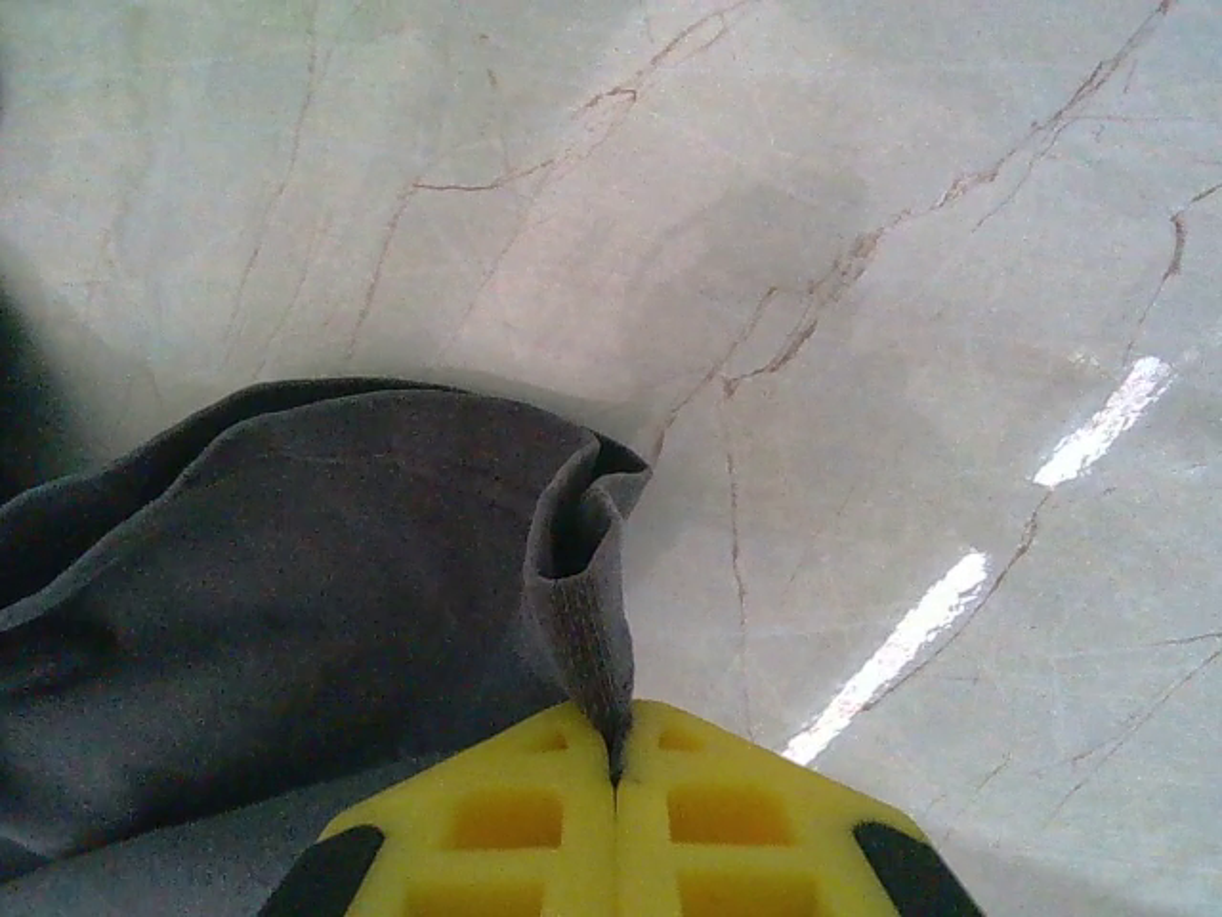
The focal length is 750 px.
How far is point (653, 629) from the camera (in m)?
0.16
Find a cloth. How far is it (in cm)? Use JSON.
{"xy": [337, 577], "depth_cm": 16.0}
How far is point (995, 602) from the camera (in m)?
0.14
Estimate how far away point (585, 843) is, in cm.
6.1
